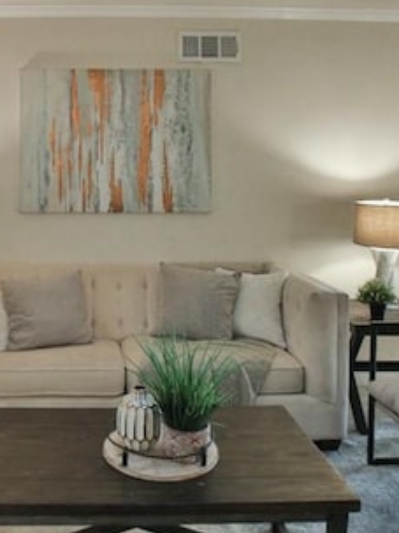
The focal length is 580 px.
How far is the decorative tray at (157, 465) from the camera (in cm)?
185.2
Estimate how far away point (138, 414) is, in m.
1.860
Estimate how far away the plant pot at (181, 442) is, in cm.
185.7
